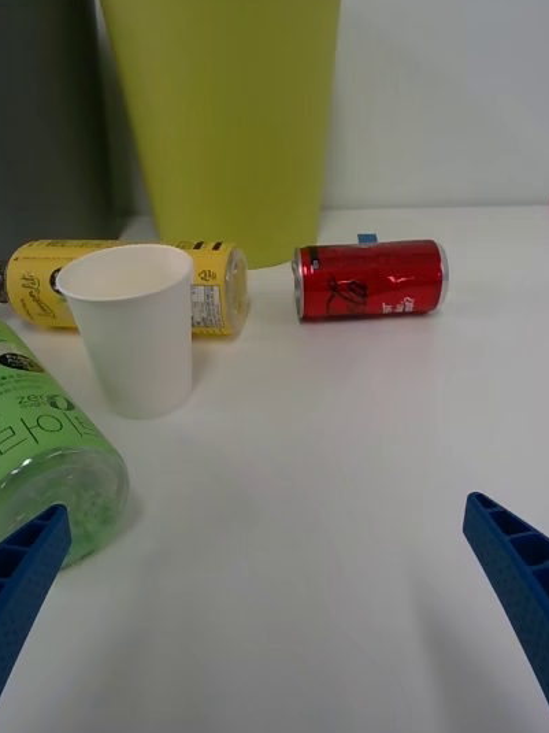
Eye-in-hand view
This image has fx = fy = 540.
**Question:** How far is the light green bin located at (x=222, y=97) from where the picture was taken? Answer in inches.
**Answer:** 15.6 inches

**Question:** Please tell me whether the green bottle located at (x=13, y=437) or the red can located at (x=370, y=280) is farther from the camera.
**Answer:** the red can

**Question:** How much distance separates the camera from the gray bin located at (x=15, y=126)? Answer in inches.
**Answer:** 16.6 inches

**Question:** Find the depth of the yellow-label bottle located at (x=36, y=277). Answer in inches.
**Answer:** 14.4 inches

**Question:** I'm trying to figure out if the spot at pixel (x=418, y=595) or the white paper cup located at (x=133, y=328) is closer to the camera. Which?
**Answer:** the spot at pixel (x=418, y=595)

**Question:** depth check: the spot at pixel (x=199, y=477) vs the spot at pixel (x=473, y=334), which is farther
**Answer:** the spot at pixel (x=473, y=334)

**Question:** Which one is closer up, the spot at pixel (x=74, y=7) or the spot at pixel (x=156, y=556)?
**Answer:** the spot at pixel (x=156, y=556)

